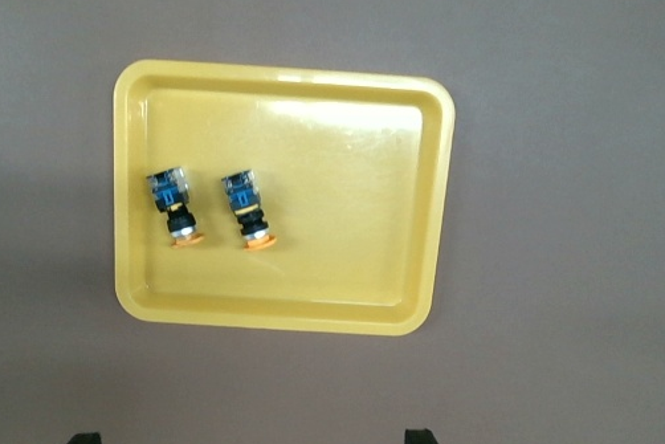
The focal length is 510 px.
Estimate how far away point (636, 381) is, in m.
0.583
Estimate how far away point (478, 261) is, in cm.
55.4
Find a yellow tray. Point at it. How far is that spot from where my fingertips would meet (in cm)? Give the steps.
Where the fingertips would meet: pixel (254, 439), depth ≈ 16.4 cm
Yellow tray: pixel (345, 150), depth ≈ 53.0 cm
Forward = object depth - fingertip depth = 53.0 - 16.4 = 36.6 cm
Right of the fingertips ≈ 7.0 cm
Down from the fingertips ≈ -16.5 cm
Total distance = sqrt(forward^2 + right^2 + down^2) = sqrt(36.6^2 + 7.0^2 + (-16.5)^2) = 40.8 cm
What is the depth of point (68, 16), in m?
0.504
